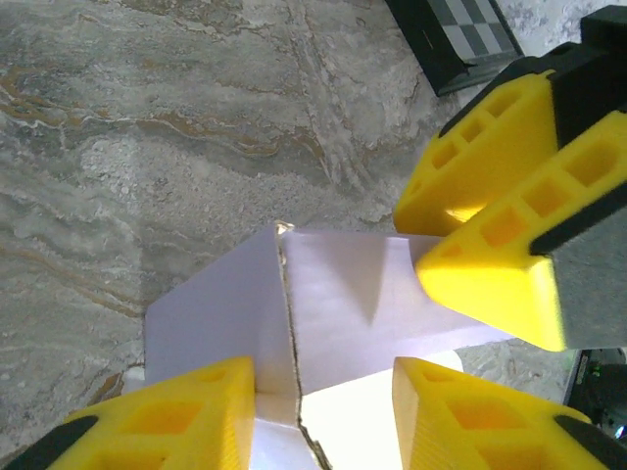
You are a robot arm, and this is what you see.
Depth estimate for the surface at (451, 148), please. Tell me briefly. Around 0.13 meters.
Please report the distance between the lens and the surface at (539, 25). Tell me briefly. Approximately 0.56 meters.
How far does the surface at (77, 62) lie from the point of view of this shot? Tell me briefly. Around 0.22 meters.
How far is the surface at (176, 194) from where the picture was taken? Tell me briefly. 0.23 meters, roughly.
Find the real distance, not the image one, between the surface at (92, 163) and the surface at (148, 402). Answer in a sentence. I'd say 0.18 meters.
